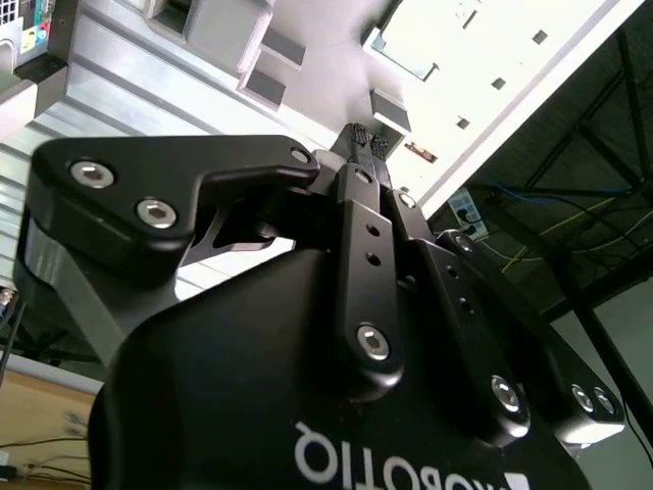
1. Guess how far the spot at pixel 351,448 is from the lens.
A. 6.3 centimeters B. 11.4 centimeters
A
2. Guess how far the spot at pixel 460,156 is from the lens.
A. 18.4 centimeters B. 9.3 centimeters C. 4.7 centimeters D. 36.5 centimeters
D
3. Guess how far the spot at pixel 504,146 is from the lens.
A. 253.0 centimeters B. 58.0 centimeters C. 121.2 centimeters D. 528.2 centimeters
C
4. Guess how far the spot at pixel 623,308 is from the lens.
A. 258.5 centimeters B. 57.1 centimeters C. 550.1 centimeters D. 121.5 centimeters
D
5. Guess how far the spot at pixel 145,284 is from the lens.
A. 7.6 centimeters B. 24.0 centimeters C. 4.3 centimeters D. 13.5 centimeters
A
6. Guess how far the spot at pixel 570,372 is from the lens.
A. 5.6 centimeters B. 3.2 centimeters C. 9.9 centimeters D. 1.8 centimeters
C
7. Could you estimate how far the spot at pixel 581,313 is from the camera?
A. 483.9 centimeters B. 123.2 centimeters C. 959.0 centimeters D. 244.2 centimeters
B
